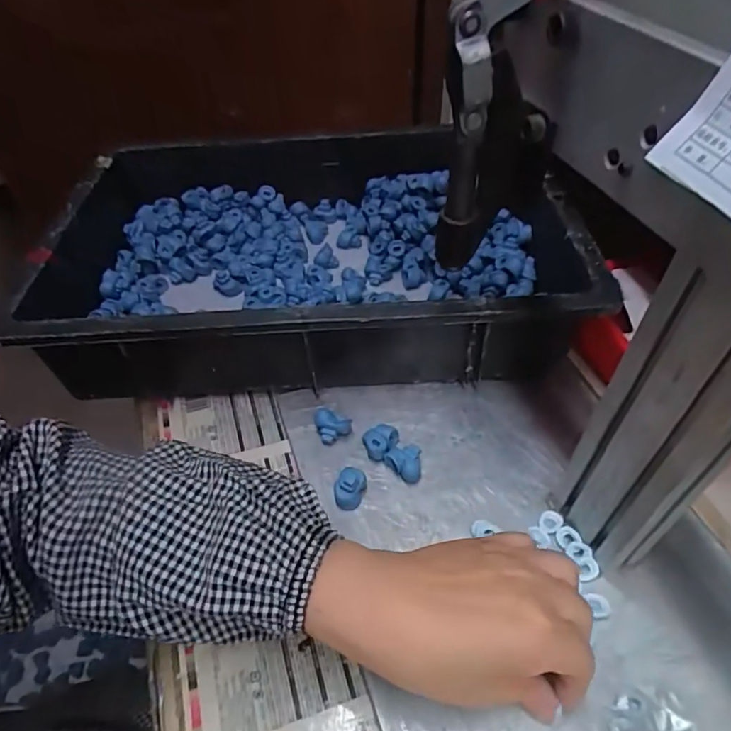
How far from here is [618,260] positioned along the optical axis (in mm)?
438

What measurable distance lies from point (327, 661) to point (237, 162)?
52.4 cm

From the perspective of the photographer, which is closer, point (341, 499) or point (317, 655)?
point (317, 655)

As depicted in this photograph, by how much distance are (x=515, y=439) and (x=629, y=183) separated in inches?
8.91

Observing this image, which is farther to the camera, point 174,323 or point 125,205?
point 125,205

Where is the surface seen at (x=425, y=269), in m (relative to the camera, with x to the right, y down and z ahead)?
(0.061, -0.097, 0.534)

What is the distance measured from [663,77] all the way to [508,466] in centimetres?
26.3

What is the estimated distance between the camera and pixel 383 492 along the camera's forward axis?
0.37 metres

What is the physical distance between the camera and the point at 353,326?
0.37 metres

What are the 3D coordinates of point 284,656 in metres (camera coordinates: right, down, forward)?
(-0.049, 0.177, 0.308)

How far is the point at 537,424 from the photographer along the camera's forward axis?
16.24 inches

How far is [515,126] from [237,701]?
34.5 centimetres

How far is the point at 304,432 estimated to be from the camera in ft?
1.35

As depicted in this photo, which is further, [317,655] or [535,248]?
[535,248]

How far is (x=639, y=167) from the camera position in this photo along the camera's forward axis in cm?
21.3

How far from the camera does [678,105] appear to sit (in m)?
0.19

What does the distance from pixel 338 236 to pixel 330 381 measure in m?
0.22

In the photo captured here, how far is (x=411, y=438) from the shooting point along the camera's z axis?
404 mm

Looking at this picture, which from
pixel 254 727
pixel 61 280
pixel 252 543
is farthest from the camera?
pixel 61 280

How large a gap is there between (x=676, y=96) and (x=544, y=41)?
0.253 ft

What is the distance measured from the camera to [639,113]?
0.675 feet

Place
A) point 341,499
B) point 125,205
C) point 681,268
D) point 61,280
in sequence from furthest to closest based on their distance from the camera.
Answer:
point 125,205 → point 61,280 → point 341,499 → point 681,268

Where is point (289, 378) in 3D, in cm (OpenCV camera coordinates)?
(-6.2, 1.2, 42.8)
